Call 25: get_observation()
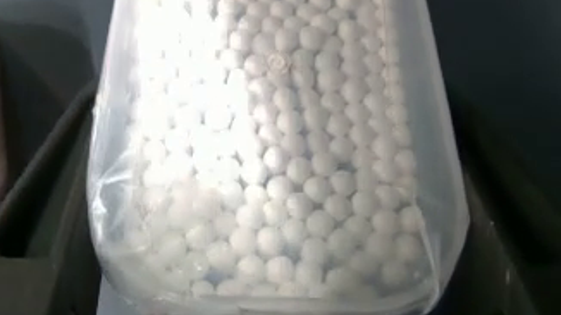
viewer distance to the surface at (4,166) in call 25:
17 cm
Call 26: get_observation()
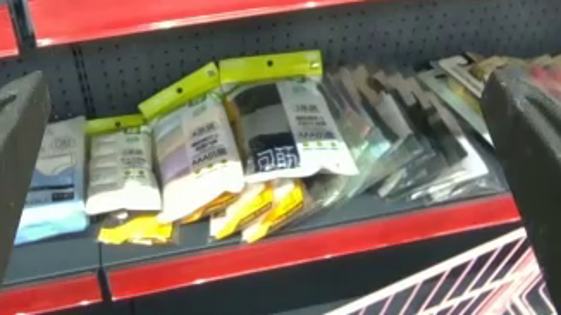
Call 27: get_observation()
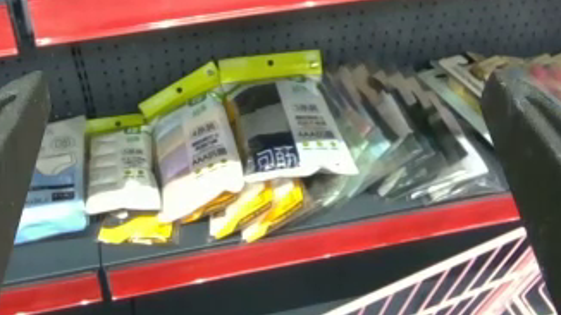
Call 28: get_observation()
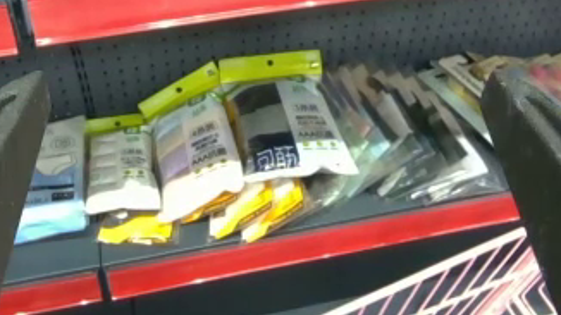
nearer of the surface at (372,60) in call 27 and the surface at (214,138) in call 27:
the surface at (214,138) in call 27
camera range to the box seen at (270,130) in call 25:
9 cm
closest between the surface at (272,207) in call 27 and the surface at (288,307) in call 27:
the surface at (272,207) in call 27
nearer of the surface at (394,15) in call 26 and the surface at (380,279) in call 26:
the surface at (394,15) in call 26
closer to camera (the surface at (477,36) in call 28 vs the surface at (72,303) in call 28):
the surface at (72,303) in call 28
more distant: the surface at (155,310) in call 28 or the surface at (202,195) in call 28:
the surface at (155,310) in call 28
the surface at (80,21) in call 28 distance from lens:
42 cm
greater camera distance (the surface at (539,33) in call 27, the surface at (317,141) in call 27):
the surface at (539,33) in call 27
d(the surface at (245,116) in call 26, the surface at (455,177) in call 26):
30 cm
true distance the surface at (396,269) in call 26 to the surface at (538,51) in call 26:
48 cm
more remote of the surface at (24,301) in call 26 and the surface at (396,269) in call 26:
the surface at (396,269) in call 26
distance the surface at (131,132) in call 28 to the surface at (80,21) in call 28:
43 cm
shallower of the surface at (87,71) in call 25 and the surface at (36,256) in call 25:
the surface at (36,256) in call 25
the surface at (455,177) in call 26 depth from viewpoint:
83 cm
